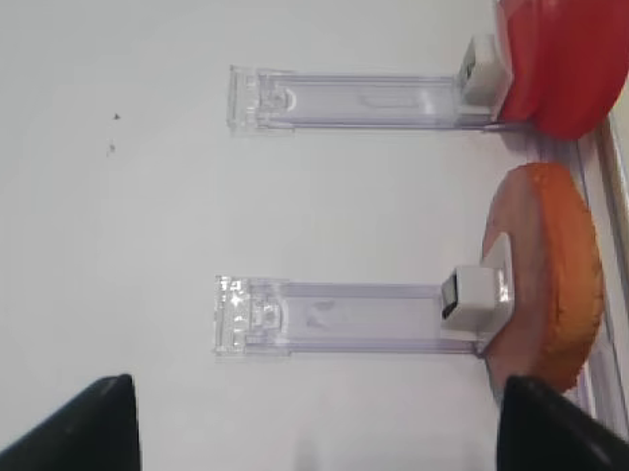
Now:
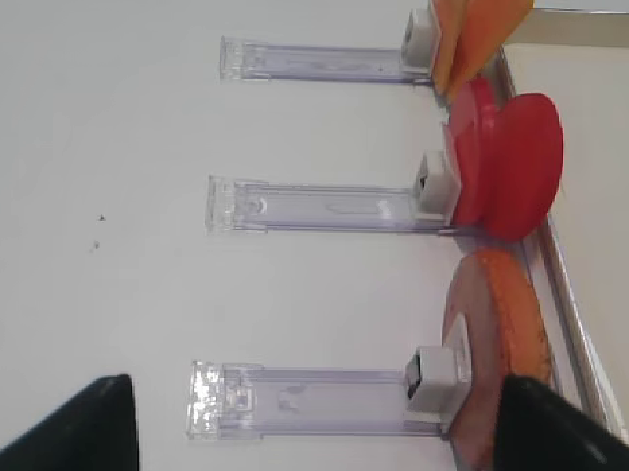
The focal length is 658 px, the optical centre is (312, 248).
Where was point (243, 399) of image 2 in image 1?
[269, 315]
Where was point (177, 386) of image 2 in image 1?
[201, 303]
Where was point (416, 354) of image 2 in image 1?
[453, 274]
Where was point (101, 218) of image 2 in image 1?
[115, 116]
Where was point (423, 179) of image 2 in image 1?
[470, 67]
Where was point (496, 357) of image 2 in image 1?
[542, 287]
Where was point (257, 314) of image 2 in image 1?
[284, 223]
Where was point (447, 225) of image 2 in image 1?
[494, 120]
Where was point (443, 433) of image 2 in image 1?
[479, 352]
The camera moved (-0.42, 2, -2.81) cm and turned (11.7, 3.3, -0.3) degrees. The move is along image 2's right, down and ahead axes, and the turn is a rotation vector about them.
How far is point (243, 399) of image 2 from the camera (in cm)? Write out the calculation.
Match in image 1: (269, 315)
Lens distortion: small
With the camera's turn undone = (269, 315) rotated by (-11.7, -3.3, 0.3) degrees = (227, 456)
Disparity in y = 456 - 399 = 57 px
Pixels from centre = 456 - 248 = 208 px
Depth = (focal length × move down - pixels from centre × move ahead) / disparity = (658 × 2 - 208 × (-2.81)) / 57 = (1316 - (-584.48)) / 57 = 1900.48 / 57 = 33.3 cm
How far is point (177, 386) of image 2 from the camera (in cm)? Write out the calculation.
Match in image 1: (201, 303)
Lens distortion: small
With the camera's turn undone = (201, 303) rotated by (-11.7, -3.3, 0.3) degrees = (156, 443)
Disparity in y = 443 - 386 = 57 px
Pixels from centre = 443 - 248 = 195 px
Depth = (focal length × move down - pixels from centre × move ahead) / disparity = (658 × 2 - 195 × (-2.81)) / 57 = (1316 - (-547.95)) / 57 = 1863.95 / 57 = 32.7 cm
